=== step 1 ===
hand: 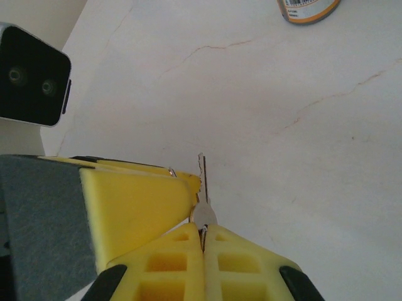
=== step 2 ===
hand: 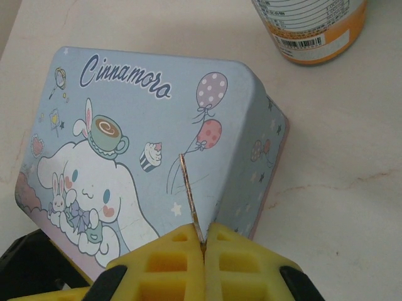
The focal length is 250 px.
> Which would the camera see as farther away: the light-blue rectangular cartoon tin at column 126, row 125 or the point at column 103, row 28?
Of the light-blue rectangular cartoon tin at column 126, row 125 and the point at column 103, row 28, the more distant from the viewpoint is the point at column 103, row 28.
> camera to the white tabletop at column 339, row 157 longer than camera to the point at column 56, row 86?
nope
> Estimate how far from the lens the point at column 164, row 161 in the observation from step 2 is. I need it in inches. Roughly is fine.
The depth of the point at column 164, row 161 in the observation from step 2 is 5 inches.
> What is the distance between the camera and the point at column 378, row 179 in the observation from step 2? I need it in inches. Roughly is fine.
Relative to the camera, the point at column 378, row 179 in the observation from step 2 sits at a depth of 5 inches.
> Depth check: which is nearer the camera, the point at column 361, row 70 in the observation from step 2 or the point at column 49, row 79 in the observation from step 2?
Checking the point at column 361, row 70 in the observation from step 2 against the point at column 49, row 79 in the observation from step 2, the one with less depth is the point at column 361, row 70 in the observation from step 2.
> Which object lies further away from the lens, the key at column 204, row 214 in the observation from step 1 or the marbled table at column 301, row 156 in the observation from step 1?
Between the key at column 204, row 214 in the observation from step 1 and the marbled table at column 301, row 156 in the observation from step 1, the greater distance from the camera belongs to the marbled table.
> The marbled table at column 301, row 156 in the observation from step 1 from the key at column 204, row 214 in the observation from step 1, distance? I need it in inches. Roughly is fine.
Measured point to point, the marbled table at column 301, row 156 in the observation from step 1 and the key at column 204, row 214 in the observation from step 1 are 5 inches apart.
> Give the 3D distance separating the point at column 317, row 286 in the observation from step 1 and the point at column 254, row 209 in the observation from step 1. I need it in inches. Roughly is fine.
Taking depth into account, the point at column 317, row 286 in the observation from step 1 and the point at column 254, row 209 in the observation from step 1 are 3 inches apart.
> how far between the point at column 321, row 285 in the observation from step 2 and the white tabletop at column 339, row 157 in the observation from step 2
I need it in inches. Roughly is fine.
The point at column 321, row 285 in the observation from step 2 and the white tabletop at column 339, row 157 in the observation from step 2 sit about 3 inches from each other.
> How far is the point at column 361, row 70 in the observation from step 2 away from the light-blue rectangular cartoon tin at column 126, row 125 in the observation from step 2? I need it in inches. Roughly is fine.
The distance of the point at column 361, row 70 in the observation from step 2 from the light-blue rectangular cartoon tin at column 126, row 125 in the observation from step 2 is about 6 inches.
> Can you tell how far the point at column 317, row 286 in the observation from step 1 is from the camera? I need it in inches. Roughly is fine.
The estimated depth of the point at column 317, row 286 in the observation from step 1 from the camera is 6 inches.
